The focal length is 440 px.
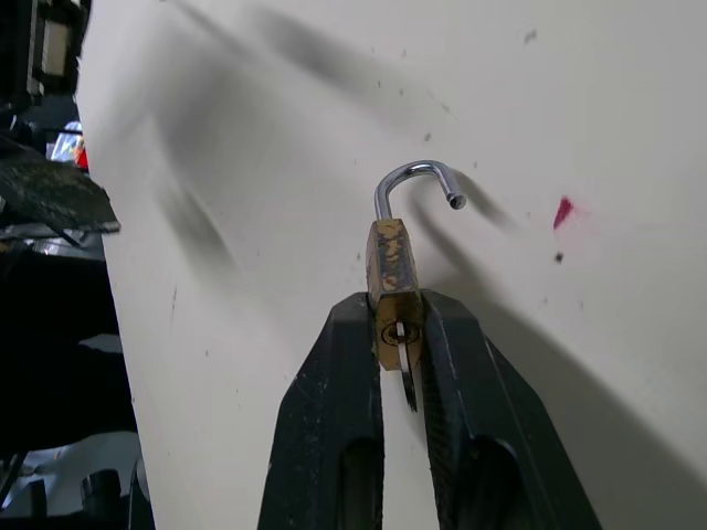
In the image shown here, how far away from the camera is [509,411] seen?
2.52 inches

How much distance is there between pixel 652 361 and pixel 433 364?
0.130 ft

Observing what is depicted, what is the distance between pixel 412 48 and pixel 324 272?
2.92 inches

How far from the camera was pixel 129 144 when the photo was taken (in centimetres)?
27.9

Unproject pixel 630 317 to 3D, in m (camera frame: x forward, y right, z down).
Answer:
(0.081, 0.053, 0.009)

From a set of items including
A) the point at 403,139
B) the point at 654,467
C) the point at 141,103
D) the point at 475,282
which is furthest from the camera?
the point at 141,103

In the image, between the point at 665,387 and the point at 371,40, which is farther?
the point at 371,40

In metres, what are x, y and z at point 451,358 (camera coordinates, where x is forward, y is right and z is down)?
(0.071, 0.017, 0.015)

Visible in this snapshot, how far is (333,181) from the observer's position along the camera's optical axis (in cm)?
14.2

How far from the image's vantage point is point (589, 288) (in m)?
0.086

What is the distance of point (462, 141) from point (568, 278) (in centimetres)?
4.5

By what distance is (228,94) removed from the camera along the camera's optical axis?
0.666 feet

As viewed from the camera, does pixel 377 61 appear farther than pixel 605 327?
Yes

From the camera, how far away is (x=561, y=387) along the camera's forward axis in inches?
3.38

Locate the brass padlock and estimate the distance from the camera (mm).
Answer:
(388, 266), 91 mm

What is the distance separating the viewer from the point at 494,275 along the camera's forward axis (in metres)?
0.100

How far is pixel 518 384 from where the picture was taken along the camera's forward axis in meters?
0.068

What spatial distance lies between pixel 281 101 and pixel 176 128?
0.305ft
